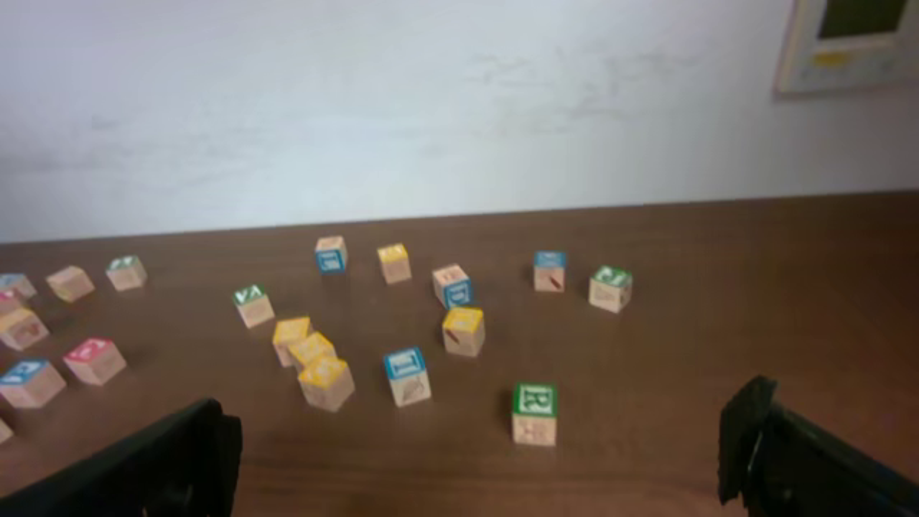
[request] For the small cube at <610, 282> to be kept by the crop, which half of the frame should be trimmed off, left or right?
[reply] left
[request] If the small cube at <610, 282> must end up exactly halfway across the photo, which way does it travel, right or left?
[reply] left
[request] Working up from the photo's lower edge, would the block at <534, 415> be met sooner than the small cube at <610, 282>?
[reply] yes
